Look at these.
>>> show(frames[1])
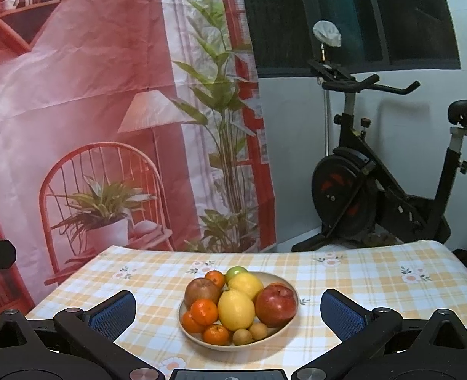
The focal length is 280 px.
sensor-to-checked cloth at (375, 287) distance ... 17.2 in
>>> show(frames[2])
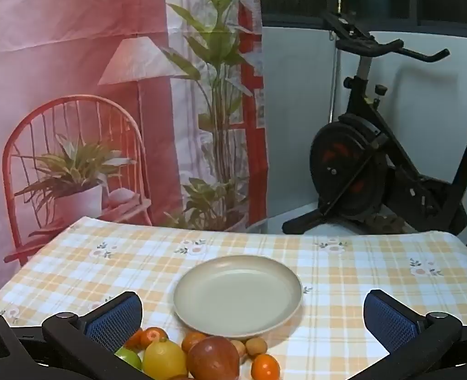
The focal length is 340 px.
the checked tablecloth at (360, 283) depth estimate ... 20.6 in
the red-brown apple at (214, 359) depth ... 13.3 in
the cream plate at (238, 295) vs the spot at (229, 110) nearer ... the cream plate at (238, 295)
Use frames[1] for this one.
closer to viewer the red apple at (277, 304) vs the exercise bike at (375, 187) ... the red apple
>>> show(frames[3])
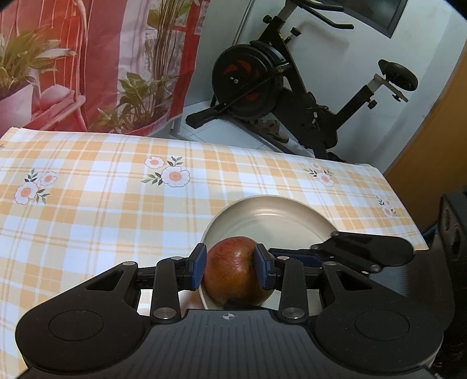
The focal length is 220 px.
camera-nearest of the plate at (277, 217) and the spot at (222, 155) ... the plate at (277, 217)
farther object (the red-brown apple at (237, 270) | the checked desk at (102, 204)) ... the checked desk
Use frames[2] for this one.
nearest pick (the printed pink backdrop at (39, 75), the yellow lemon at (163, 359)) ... the yellow lemon
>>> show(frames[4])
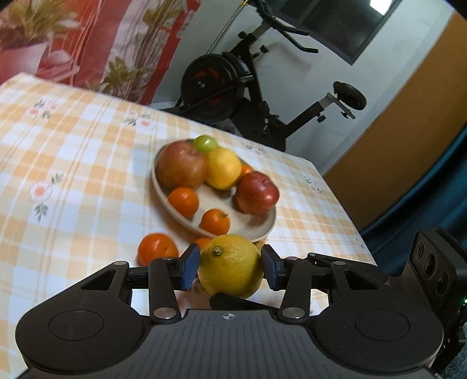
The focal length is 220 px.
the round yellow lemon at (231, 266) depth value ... 5.6 in
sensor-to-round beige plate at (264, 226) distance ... 12.3 in
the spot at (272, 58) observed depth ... 50.2 in
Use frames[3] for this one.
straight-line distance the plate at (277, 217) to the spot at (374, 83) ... 37.6 in
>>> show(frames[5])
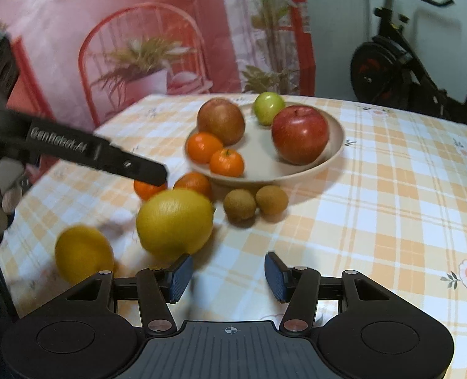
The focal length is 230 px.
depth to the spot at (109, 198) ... 10.8 in
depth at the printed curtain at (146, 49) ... 23.1 in
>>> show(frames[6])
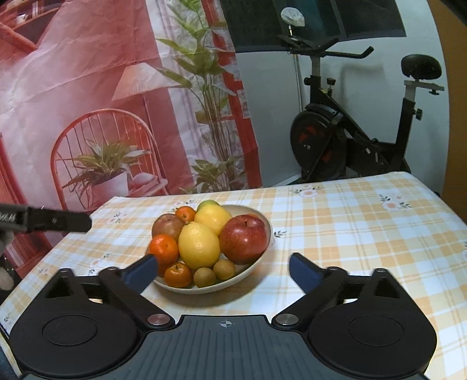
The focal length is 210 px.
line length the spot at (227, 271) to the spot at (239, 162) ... 32.8 in
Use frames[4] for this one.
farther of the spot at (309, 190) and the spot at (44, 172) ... the spot at (309, 190)
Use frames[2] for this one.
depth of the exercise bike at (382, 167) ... 53.6 in
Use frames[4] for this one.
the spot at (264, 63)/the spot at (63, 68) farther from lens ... the spot at (264, 63)
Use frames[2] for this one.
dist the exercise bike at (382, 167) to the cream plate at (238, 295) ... 42.6 in
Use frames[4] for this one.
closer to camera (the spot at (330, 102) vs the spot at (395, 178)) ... the spot at (395, 178)
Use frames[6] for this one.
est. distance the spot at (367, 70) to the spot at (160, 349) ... 58.2 in
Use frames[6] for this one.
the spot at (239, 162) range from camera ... 40.7 in
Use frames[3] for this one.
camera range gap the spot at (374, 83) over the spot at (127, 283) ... 26.1 in
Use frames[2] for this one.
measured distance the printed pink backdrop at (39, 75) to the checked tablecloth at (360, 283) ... 32.3 in
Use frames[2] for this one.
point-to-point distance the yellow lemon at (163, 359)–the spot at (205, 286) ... 8.0 in
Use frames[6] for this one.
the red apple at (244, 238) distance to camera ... 9.8 in
